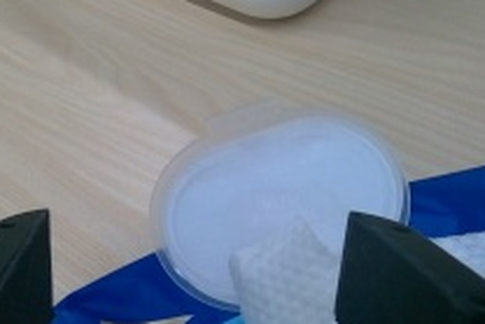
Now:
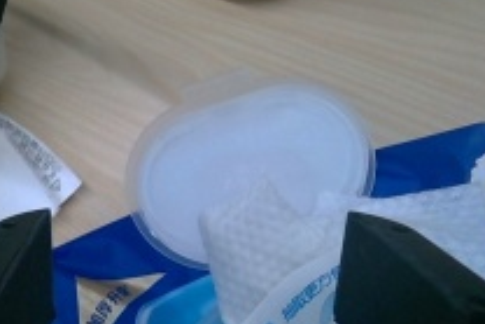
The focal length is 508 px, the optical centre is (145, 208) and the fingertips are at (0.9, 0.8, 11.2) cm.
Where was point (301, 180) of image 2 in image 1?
[334, 217]
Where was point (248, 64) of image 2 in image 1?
[271, 91]
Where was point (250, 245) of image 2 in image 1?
[286, 291]
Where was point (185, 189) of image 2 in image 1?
[212, 226]
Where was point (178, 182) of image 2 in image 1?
[205, 219]
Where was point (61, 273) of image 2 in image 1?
[86, 318]
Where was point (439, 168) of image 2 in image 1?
[480, 208]
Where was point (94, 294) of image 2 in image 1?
out of view
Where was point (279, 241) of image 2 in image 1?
[318, 288]
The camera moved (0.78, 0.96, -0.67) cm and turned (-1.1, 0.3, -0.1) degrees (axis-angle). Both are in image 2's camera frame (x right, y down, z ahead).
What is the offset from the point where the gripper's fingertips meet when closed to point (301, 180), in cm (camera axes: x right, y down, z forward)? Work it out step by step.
In image 1: (334, 217)
Lens distortion: small
With the camera's turn undone = (334, 217) rotated by (1.1, -0.3, 0.1) degrees = (331, 208)
Parallax in x = 331 − 301 = 30 px
Pixels from centre = 331 − 145 = 186 px
Depth = (focal length × move right − pixels from centre × move ahead) / parallax = (508 × 0.78 − 186 × (-0.67)) / 30 = (396.24 − (-124.62)) / 30 = 520.86 / 30 = 17.4 cm
Right of the camera = (x − centre x) × depth / focal length = (301 − 145) × 17.4 / 508 = 5.3 cm
Down from the camera = (y − centre y) × depth / focal length = (180 − 208) × 17.4 / 508 = -1.0 cm
Offset = (right, down, depth) − fingertips = (5.3, -1.0, 17.4) − (0.9, 0.8, 11.2) = (4.4, -1.8, 6.2) cm
Between the fingers? no
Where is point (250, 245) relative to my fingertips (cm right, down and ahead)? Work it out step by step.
In image 1: (286, 291)
Lens distortion: small
With the camera's turn undone = (286, 291) rotated by (1.1, -0.3, 0.1) degrees = (283, 281)
Parallax in y = 281 − 245 = 36 px
Pixels from centre = 281 − 208 = 73 px
Depth = (focal length × move down − pixels from centre × move ahead) / parallax = (508 × 0.96 − 73 × (-0.67)) / 36 = (487.68 − (-48.91)) / 36 = 536.59 / 36 = 14.9 cm
Right of the camera = (x − centre x) × depth / focal length = (250 − 145) × 14.9 / 508 = 3.1 cm
Down from the camera = (y − centre y) × depth / focal length = (245 − 208) × 14.9 / 508 = 1.1 cm
Offset = (right, down, depth) − fingertips = (3.1, 1.1, 14.9) − (0.9, 0.8, 11.2) = (2.2, 0.3, 3.7) cm
Between the fingers? no
